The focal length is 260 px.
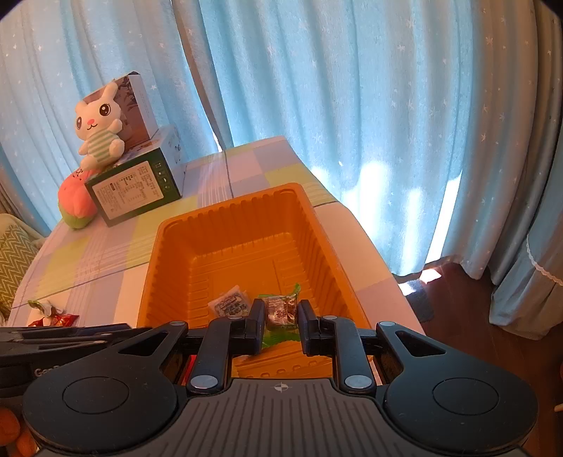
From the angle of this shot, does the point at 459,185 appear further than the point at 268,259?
Yes

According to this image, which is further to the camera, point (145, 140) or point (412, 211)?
point (412, 211)

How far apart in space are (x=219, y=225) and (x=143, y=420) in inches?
13.80

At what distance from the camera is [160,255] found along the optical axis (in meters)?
0.32

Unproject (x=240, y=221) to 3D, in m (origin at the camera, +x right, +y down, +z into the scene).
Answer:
(-0.057, -0.032, 0.382)

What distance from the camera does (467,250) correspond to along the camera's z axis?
3.396 feet

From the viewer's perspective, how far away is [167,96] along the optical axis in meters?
0.63

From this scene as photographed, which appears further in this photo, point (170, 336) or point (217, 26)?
point (217, 26)

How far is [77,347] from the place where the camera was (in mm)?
96

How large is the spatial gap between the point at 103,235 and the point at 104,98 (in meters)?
0.32

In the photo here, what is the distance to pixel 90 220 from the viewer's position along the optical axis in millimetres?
589

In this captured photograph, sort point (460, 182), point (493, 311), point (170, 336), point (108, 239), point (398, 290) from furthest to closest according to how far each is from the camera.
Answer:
1. point (493, 311)
2. point (460, 182)
3. point (108, 239)
4. point (398, 290)
5. point (170, 336)

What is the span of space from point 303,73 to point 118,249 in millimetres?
655

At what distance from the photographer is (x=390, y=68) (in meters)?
0.60

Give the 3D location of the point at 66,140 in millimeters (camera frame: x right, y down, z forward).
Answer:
(-833, -404, 721)

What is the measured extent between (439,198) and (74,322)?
107.8cm

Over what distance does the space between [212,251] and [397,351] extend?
1.168 feet

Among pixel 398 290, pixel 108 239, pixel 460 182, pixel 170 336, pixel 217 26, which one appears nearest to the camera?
pixel 170 336

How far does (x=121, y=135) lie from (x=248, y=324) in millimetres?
630

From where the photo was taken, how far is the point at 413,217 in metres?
0.89

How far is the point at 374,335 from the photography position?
8.6 cm

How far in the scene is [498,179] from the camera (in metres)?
0.73

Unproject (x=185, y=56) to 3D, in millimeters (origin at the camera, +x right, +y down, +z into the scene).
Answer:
(-256, -511, 556)
